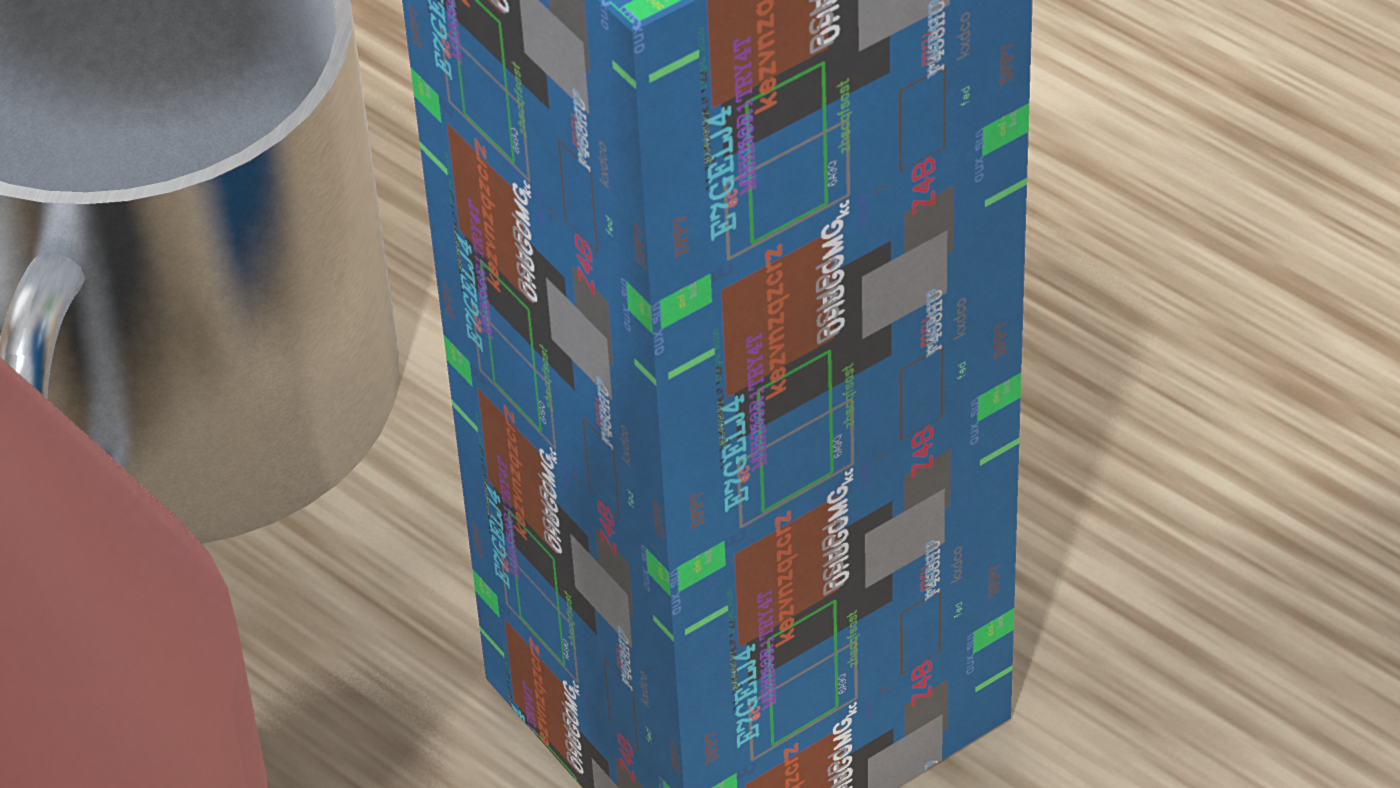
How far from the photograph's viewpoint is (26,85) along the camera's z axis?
0.793 metres

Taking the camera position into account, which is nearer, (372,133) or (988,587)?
(988,587)

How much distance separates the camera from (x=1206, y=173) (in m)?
0.839

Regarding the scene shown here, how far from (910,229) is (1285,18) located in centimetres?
26.7

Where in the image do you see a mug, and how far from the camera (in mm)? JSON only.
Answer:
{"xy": [207, 271], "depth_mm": 728}

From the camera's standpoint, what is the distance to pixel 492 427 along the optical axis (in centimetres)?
68.4

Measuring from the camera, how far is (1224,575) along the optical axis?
30.06 inches

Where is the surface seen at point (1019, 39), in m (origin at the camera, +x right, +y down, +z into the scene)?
(0.049, -0.055, 0.615)

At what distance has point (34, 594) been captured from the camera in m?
0.484

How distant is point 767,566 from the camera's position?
0.661m

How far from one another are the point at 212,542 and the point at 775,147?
0.223 meters

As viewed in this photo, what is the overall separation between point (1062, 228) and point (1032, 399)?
0.049 meters

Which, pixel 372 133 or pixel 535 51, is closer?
pixel 535 51

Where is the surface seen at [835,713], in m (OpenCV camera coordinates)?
(0.024, 0.056, 0.702)

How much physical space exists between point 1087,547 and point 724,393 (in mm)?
164

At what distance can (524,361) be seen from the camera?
656mm

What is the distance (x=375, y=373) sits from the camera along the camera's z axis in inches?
30.96

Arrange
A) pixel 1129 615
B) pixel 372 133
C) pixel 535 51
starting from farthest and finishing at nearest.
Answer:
1. pixel 372 133
2. pixel 1129 615
3. pixel 535 51
